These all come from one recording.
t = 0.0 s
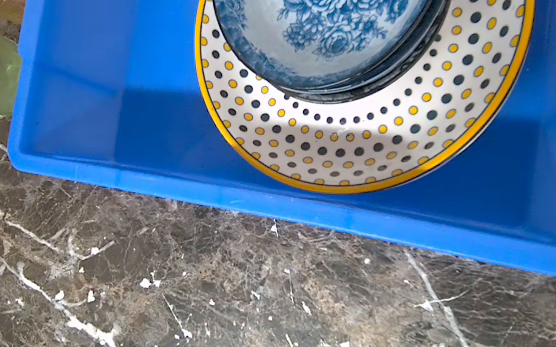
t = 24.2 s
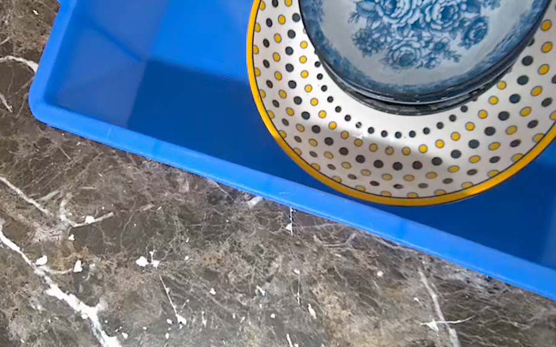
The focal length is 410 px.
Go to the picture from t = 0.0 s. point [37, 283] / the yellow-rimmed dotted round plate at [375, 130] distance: 14.1 in
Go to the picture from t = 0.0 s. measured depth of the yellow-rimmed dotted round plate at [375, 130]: 10.5 in
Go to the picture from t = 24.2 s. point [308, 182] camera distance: 12.4 in
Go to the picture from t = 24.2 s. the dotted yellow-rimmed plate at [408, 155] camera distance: 10.8 in
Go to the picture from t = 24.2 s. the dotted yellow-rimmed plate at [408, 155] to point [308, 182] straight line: 3.0 in
